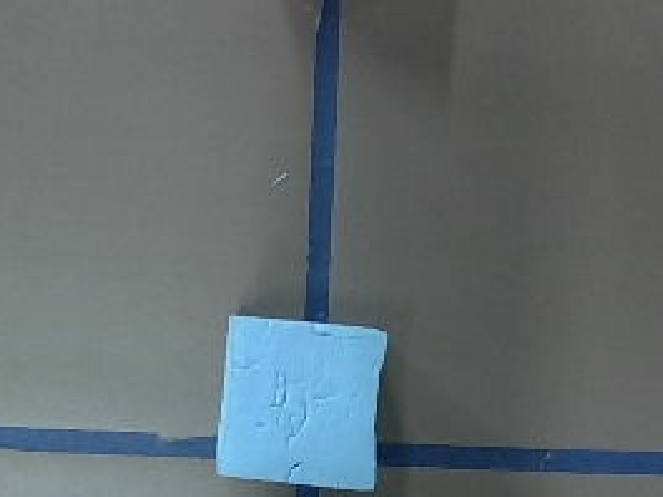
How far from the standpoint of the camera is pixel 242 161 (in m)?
0.486

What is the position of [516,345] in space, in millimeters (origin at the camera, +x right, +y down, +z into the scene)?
(77, 41, 492)

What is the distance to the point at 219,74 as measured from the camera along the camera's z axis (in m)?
0.486

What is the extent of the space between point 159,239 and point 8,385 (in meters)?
0.088

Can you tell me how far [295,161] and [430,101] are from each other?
2.42 inches

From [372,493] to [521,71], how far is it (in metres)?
0.186

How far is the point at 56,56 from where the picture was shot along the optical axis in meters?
0.481

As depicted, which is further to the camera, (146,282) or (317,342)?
(146,282)

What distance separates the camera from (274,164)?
487 mm

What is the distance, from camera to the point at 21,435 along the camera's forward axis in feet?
1.561

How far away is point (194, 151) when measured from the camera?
0.484 m

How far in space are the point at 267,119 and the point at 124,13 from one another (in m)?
0.073

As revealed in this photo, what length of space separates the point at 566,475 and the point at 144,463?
6.97 inches

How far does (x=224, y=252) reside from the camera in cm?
48.4

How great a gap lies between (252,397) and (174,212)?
0.098 metres

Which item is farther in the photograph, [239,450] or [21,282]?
[21,282]

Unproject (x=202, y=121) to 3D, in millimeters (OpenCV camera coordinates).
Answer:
(-54, -53, 485)

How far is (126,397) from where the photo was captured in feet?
1.573

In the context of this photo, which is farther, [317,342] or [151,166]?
[151,166]

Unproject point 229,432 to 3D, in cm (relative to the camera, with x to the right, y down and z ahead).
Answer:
(-3.7, 6.8, 42.4)

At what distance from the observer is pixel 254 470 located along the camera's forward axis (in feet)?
1.390
